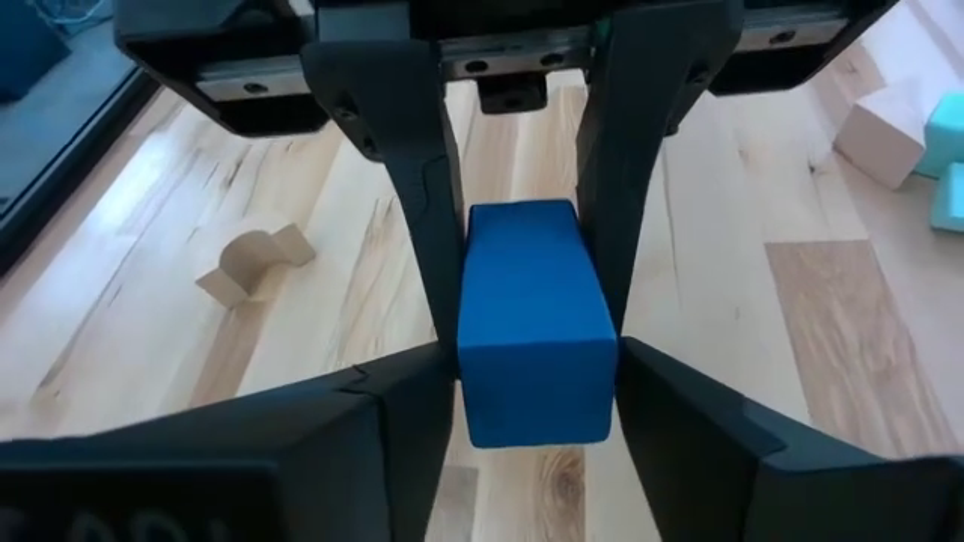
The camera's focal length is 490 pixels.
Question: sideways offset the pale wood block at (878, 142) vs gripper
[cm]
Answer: Right: 18 cm.

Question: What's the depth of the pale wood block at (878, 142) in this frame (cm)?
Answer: 24 cm.

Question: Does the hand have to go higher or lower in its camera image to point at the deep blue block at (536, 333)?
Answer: Up.

